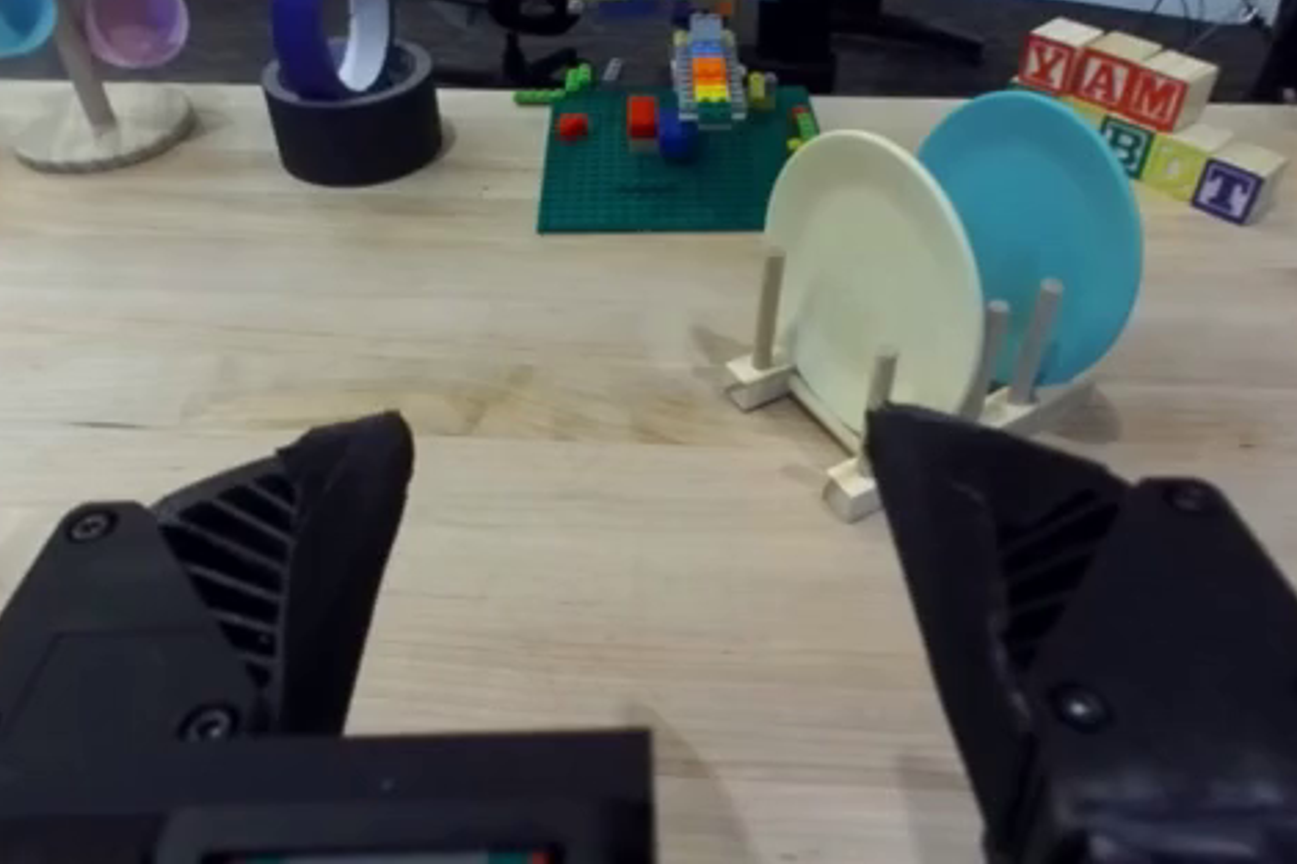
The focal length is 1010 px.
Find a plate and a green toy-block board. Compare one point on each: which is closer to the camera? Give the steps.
Plate: at (1022, 164), depth ≈ 38.0 cm
Green toy-block board: at (616, 189), depth ≈ 54.5 cm
Compare the depths: 38.0 < 54.5
Closer: plate
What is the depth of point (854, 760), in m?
0.299
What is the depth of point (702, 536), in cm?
36.5
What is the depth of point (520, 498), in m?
0.380
